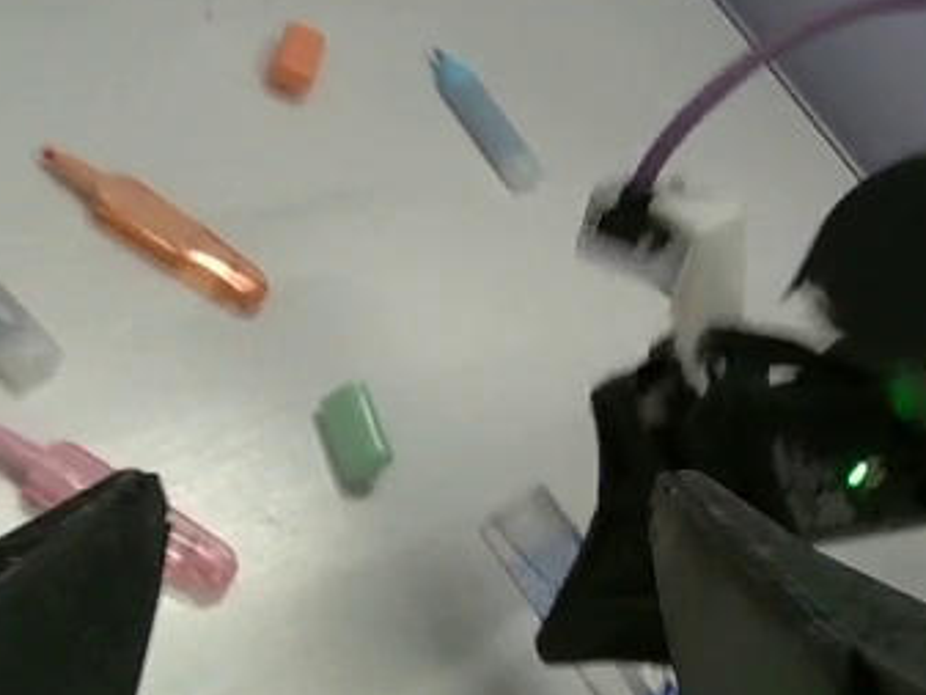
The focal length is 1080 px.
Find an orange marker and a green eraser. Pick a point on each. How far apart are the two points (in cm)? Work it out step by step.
Orange marker: at (119, 199), depth ≈ 47.9 cm
Green eraser: at (350, 427), depth ≈ 47.0 cm
Gap in the image plane ≈ 14.5 cm
Depth gap = 47.9 - 47.0 = 0.9 cm
Total distance = √(gap in the image plane² + depth gap²) = √(14.5² + 0.9²) = 14.5 cm
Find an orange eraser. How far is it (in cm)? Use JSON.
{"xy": [295, 61], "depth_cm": 57.5}
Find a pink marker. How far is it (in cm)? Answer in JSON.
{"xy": [50, 473], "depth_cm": 39.8}
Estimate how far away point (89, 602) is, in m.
0.120
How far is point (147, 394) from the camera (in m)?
0.447
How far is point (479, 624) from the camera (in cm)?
46.2
